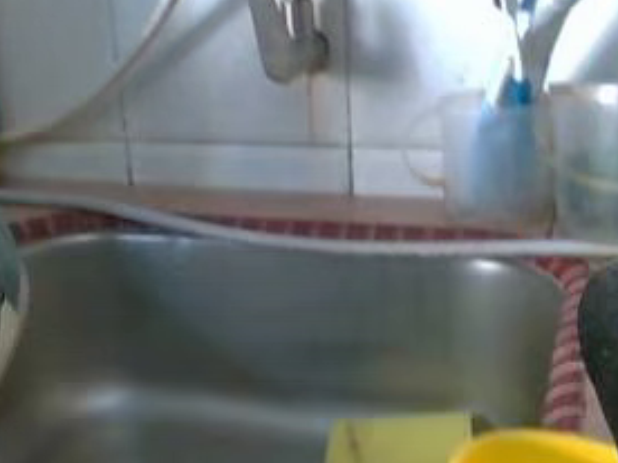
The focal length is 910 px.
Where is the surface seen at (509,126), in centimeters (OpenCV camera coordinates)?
(12.0, -6.4, 56.0)

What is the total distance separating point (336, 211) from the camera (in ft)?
2.096

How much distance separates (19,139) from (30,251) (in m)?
0.148

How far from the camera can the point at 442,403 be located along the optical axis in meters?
0.600

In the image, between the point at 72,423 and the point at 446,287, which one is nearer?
the point at 446,287

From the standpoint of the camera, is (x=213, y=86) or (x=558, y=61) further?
(x=213, y=86)

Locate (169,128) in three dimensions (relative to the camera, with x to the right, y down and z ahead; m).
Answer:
(-0.111, -0.081, 0.704)

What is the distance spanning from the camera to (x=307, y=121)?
0.667 metres

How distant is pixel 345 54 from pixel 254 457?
287 mm

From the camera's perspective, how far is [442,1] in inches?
24.02

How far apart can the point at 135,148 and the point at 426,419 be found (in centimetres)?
31.2

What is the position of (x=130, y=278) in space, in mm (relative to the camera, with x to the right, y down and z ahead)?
(-131, 34, 650)

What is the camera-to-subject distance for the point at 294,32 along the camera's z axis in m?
0.594

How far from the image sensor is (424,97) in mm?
636

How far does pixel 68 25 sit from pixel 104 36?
0.033 meters

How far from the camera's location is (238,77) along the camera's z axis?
2.208 ft

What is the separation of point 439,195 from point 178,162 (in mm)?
208

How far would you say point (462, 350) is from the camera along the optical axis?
582mm

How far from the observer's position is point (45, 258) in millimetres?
641

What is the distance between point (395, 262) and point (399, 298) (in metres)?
0.025
